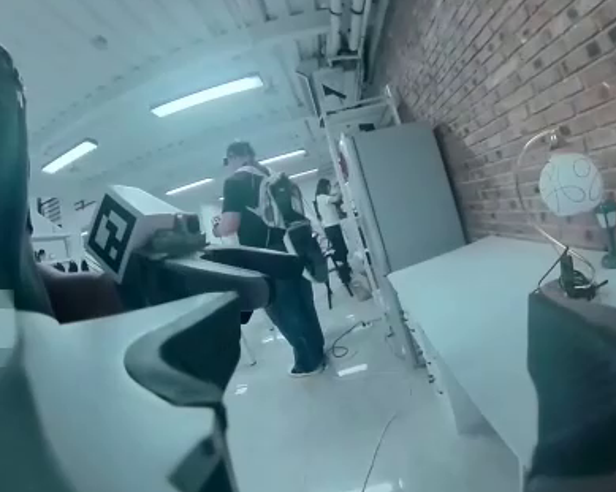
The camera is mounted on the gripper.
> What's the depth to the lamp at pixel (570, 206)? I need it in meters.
Close to 0.262 meters.
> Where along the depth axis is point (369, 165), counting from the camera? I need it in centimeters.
Roughly 122.5 centimeters.
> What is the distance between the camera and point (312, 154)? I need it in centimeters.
Somewhere near 369.9 centimeters.
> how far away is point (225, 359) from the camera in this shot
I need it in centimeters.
Point (225, 359) sits about 8.6 centimeters away.
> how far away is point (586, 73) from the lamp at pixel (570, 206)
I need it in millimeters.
My estimate is 432 millimeters.
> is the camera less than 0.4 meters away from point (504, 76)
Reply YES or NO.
NO
